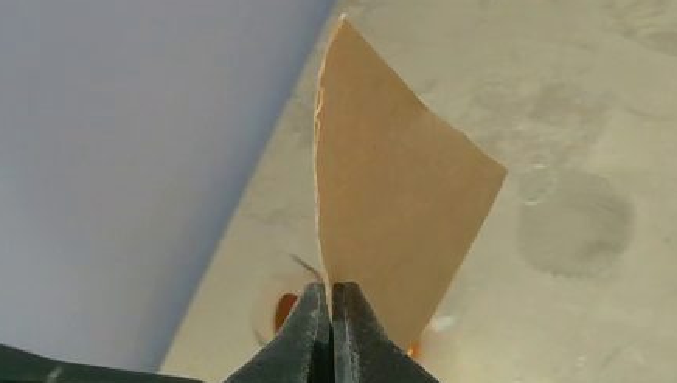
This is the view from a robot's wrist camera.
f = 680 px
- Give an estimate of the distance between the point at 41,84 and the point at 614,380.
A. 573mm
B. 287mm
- A
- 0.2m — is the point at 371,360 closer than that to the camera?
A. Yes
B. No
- A
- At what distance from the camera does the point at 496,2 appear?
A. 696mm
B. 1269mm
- A
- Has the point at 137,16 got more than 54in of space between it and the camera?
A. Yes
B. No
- B
